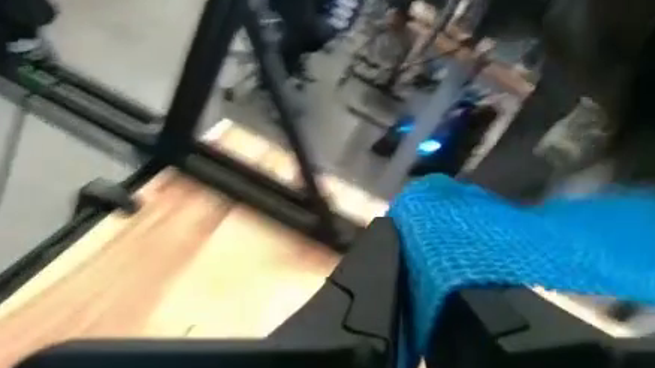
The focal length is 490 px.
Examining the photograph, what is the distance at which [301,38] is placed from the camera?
2.287 meters

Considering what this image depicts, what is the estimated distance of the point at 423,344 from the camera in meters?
0.084

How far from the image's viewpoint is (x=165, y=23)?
9.242 feet

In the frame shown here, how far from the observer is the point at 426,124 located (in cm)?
219.8

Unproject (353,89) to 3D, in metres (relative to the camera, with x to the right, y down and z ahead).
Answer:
(0.183, -0.652, 3.298)

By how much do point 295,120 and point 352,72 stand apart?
3025mm

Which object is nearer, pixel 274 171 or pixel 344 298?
pixel 344 298

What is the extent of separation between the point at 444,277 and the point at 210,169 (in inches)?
22.08

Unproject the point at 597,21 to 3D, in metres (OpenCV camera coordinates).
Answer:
(0.092, -0.055, 0.158)

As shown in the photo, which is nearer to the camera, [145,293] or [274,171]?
[145,293]

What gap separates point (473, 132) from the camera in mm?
2533

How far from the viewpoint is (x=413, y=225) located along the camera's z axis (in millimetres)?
98

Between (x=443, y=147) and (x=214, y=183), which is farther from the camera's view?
(x=443, y=147)

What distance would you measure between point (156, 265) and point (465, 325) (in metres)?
0.444

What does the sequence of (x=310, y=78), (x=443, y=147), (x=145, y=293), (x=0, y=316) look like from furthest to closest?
(x=310, y=78) → (x=443, y=147) → (x=145, y=293) → (x=0, y=316)

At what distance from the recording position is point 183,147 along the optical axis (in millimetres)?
610

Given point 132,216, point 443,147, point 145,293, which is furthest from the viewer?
point 443,147

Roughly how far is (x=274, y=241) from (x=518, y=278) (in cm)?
51.1

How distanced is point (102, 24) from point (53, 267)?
2.381 metres

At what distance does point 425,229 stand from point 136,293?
0.398 m

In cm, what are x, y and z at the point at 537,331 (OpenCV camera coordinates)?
(2.6, 1.8, 5.9)

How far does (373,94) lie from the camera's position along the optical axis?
3.357m

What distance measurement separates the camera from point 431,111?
2165mm
